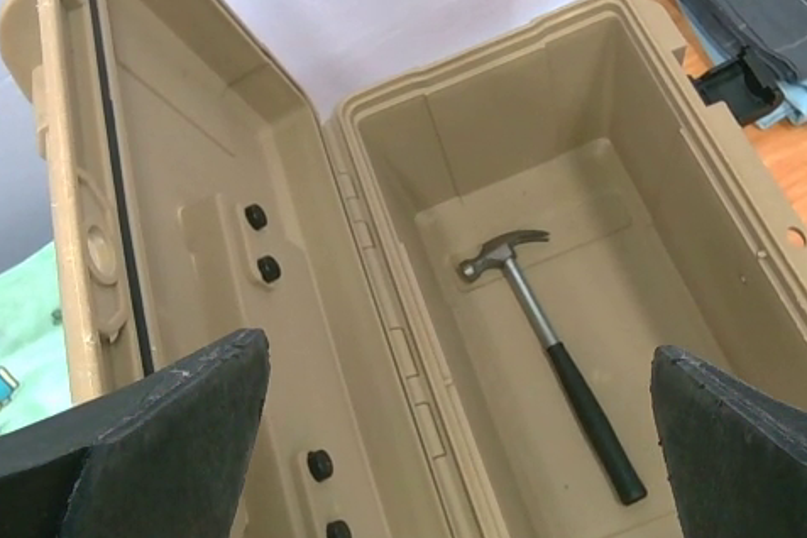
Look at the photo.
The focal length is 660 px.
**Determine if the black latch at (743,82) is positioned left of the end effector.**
no

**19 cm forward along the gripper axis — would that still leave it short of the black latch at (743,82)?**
yes

